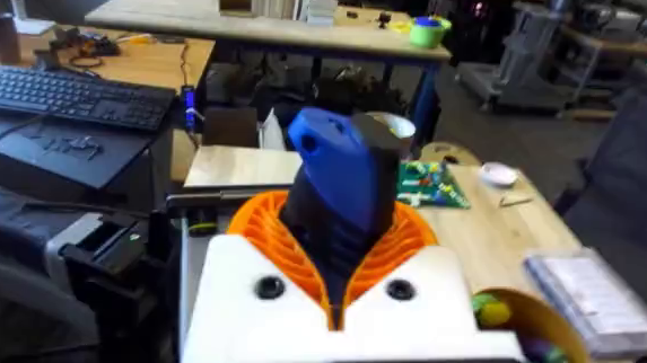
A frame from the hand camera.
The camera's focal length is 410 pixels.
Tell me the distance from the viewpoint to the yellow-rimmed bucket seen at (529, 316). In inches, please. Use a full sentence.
From where the picture was taken, the yellow-rimmed bucket seen at (529, 316) is about 21.2 in away.
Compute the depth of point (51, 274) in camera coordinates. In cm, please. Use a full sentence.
The camera is separated from point (51, 274) by 37.4 cm.
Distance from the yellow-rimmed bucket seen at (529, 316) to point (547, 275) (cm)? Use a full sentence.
distance from point (547, 275) to the yellow-rimmed bucket seen at (529, 316) is roughly 17.1 cm
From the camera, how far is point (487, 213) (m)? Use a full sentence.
Measured from the camera, point (487, 213) is 0.852 m away.
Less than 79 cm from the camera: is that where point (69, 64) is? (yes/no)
No.
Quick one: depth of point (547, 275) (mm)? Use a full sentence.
In this image, the depth of point (547, 275) is roughly 677 mm.
